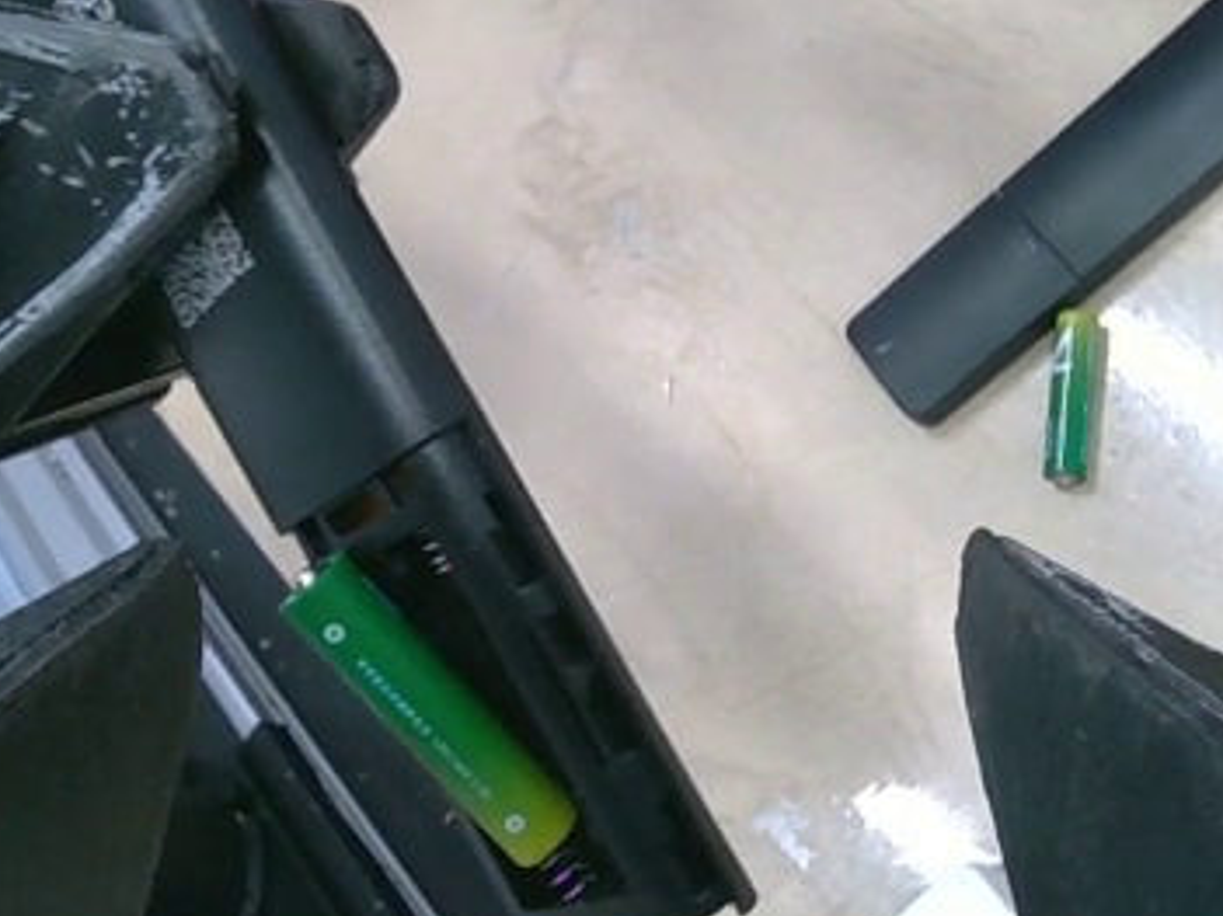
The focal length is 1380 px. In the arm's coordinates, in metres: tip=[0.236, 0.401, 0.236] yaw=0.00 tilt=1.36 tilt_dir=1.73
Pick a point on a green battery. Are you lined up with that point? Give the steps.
Green battery: at (500, 785)
Where the gripper would land if it went straight down: (572, 569)
Error right in the picture: about -0.017 m
Error up in the picture: about -0.020 m
Picture right, in the arm's axes = (cos(yaw), sin(yaw)) = (cos(0.00), sin(0.00)) = (1.000, 0.000)
Picture up, in the arm's axes = (-sin(yaw), cos(yaw)) = (0.000, 1.000)
Move = error right * picture right + error up * picture up = -0.017 * (1.000, 0.000) + (-0.020) * (0.000, 1.000) = (-0.017, -0.020) m
New position = tip + move = (0.236, 0.401) + (-0.017, -0.020) = (0.219, 0.381) m
Distance to move = sqrt((-0.017)^2 + (-0.020)^2) = 0.026 m
Lined up (within 0.02 m)? 0.026 >= 0.02, so no
